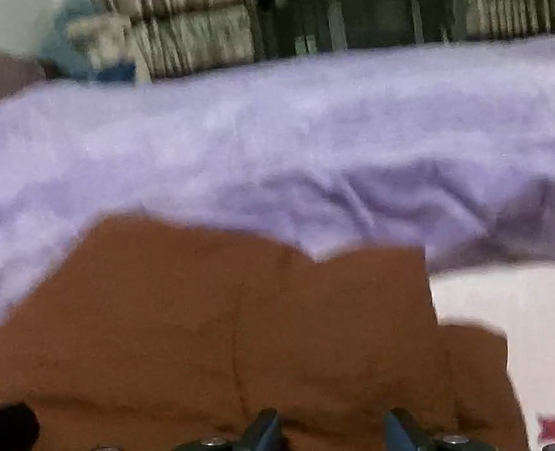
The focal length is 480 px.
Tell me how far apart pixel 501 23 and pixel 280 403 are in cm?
234.2

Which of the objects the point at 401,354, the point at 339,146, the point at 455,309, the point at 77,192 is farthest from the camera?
the point at 77,192

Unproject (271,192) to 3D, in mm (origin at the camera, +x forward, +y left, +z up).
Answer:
(437, 5, 30)

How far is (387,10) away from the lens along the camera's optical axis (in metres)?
3.017

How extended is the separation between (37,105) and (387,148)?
1368 mm

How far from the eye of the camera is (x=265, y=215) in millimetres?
428

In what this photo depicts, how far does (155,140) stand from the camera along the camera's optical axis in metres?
0.656

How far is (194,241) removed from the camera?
0.266 metres

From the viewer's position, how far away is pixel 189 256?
250 mm

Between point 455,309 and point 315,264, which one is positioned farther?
point 455,309

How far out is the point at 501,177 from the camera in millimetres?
358

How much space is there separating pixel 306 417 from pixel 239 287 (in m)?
0.089

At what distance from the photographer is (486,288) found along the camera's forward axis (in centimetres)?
33.3

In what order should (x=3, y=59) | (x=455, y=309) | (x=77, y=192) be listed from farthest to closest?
1. (x=3, y=59)
2. (x=77, y=192)
3. (x=455, y=309)

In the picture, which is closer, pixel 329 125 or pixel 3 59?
pixel 329 125

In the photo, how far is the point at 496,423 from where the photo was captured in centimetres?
14.6

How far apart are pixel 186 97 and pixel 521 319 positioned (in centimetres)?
126.8

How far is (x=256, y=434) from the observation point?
0.363 feet

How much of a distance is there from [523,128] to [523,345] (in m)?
0.283

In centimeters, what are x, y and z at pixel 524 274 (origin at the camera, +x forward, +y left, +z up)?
(33.8, -18.9, -3.3)

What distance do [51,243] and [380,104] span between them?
15.50 inches

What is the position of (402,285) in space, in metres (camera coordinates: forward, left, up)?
(0.205, -0.054, -0.025)

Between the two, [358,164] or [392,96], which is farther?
[392,96]
